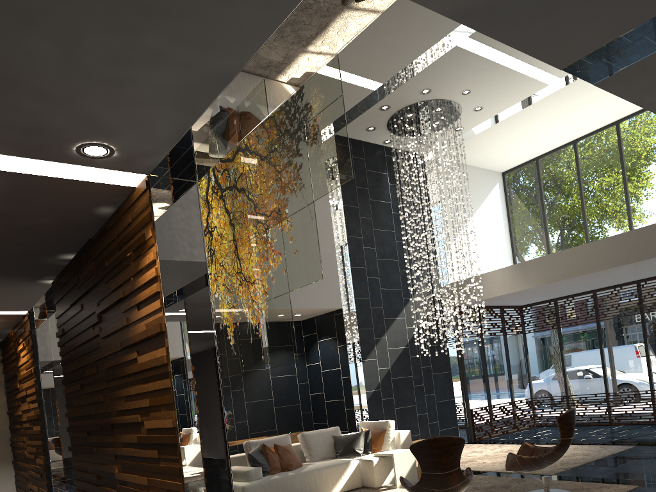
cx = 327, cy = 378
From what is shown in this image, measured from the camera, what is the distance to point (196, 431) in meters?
3.28

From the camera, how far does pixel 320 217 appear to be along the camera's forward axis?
952cm

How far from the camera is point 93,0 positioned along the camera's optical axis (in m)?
1.83

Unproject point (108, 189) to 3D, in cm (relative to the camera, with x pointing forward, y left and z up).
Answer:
(339, 135, 116)

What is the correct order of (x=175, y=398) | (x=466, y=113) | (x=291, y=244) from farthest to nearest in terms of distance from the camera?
(x=466, y=113) → (x=291, y=244) → (x=175, y=398)

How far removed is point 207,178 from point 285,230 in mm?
1505

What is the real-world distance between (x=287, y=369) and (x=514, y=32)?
27.4ft

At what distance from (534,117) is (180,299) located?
9.38 meters

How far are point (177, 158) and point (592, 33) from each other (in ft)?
6.92

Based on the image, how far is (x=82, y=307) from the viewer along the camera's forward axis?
4.66 metres

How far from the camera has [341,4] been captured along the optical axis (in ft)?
6.54

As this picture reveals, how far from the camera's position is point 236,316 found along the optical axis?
510 cm

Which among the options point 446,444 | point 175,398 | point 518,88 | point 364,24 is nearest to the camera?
point 364,24

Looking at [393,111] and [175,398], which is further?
[393,111]

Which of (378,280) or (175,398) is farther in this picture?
(378,280)

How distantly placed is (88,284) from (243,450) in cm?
572

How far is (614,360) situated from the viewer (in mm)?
11179

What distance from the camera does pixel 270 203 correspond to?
4.47 meters

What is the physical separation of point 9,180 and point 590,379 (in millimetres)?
11258

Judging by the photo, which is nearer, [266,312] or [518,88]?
[266,312]

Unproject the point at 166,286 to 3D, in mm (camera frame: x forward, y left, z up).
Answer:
(3246, 951, 545)

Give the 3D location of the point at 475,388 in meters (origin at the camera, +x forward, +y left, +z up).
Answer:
(11.58, -3.08, -0.21)

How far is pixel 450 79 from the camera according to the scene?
8.50 metres
